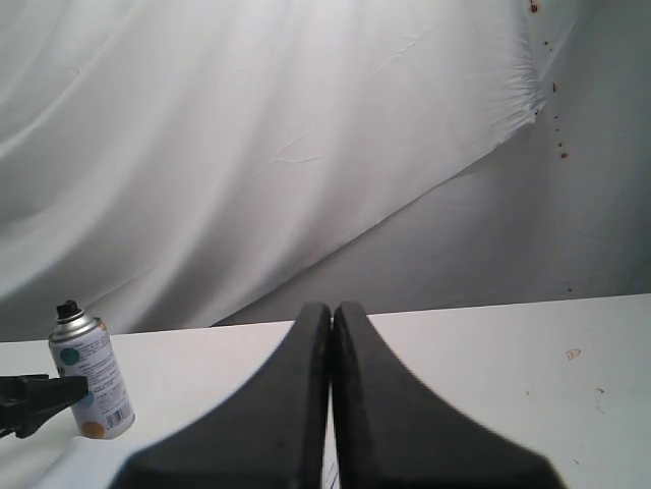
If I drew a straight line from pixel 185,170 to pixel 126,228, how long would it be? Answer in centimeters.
20.7 centimeters

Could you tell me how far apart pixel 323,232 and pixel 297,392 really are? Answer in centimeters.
92.1 centimeters

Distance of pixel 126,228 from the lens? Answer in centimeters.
111.1 centimeters

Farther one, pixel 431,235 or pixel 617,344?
pixel 431,235

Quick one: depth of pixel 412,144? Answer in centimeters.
90.7 centimeters

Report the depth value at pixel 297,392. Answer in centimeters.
7.6 centimeters

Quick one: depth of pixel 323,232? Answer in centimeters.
99.6 centimeters

